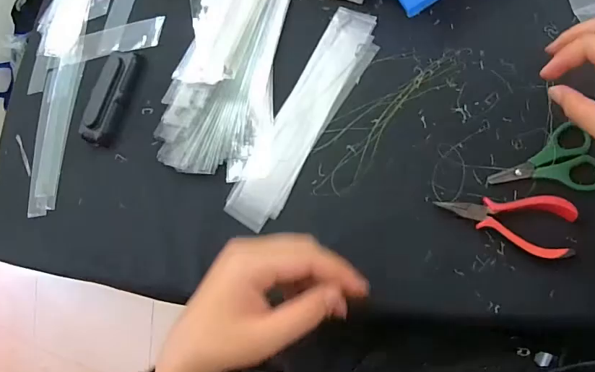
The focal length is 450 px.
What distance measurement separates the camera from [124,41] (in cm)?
47.8

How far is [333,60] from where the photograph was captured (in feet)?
1.295

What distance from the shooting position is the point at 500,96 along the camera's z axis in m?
0.343

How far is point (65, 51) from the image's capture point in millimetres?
505

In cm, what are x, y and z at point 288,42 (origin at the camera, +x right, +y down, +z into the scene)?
(-1.2, -13.9, 41.5)

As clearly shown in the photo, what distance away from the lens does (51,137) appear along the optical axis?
18.94 inches

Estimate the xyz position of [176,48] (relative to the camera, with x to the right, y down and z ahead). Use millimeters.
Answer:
(-135, -149, 456)

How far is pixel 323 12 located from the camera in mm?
411

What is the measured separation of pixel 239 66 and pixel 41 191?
0.926ft

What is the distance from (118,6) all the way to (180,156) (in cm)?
25.5

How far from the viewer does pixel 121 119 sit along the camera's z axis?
17.82 inches

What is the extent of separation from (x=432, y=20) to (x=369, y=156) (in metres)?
0.143

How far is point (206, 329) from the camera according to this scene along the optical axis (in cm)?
26.7

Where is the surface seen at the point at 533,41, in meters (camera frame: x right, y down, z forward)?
(0.208, -0.135, 0.345)

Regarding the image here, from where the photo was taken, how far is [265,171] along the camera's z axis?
0.387 m
